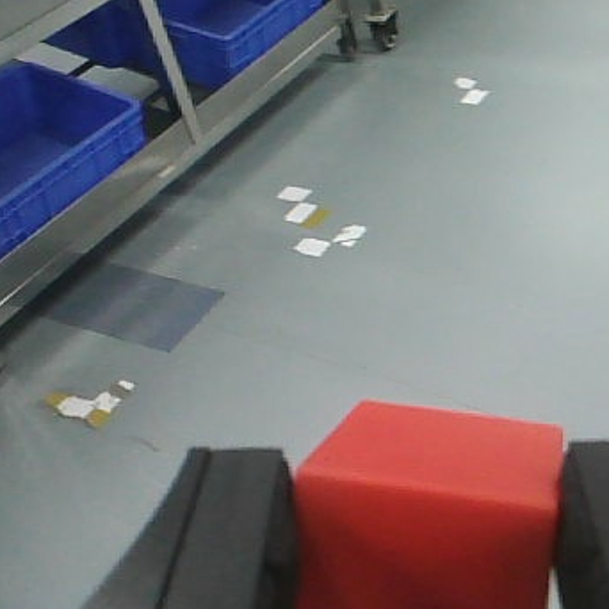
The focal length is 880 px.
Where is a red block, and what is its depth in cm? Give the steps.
Position in the image: (419, 581)
Edge pixels: (299, 556), (550, 578)
Apparent span = √((550 − 299)² + (578 − 556)²) = 252 px
Real span ≈ 3.0 cm
Depth = focal length × real span / apparent span = 880 × 3.0 / 252 = 10.5 cm
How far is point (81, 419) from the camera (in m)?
1.53
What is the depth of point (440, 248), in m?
1.62
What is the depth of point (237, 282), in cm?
166.7
